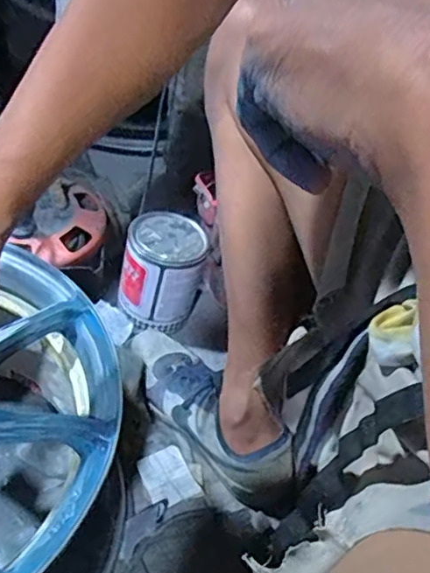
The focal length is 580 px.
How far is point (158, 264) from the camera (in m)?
0.737
